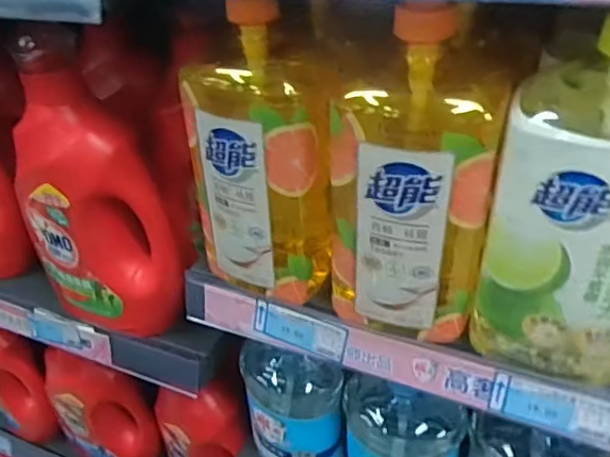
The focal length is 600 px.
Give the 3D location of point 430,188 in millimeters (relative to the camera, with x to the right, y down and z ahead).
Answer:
(78, -25, 383)

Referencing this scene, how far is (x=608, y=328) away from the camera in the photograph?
15.60 inches

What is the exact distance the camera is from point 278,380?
0.661 m

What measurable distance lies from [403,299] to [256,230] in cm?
12.2

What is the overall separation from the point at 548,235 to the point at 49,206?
43.5cm

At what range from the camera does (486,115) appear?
36.0cm

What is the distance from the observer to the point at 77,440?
917 millimetres

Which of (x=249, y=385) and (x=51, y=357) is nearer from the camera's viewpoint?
(x=249, y=385)

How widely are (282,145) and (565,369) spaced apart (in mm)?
250

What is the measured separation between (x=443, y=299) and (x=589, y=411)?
127 mm

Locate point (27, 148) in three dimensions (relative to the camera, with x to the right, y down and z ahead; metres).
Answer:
(-0.263, -0.076, 0.546)

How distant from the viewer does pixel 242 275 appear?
504mm

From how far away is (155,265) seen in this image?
2.003 ft

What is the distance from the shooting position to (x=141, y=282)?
2.012ft

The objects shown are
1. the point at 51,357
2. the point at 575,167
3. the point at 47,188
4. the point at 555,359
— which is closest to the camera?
the point at 575,167

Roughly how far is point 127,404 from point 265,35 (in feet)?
2.062

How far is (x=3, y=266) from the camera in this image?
69.7 cm

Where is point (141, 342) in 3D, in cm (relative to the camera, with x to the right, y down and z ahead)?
(-17.7, 12.3, 62.9)

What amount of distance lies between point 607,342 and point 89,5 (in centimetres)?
40.7

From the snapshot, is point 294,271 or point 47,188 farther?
point 47,188

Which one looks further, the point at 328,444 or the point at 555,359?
the point at 328,444

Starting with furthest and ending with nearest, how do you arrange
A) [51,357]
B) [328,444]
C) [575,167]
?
[51,357] → [328,444] → [575,167]

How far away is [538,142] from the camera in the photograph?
341 mm
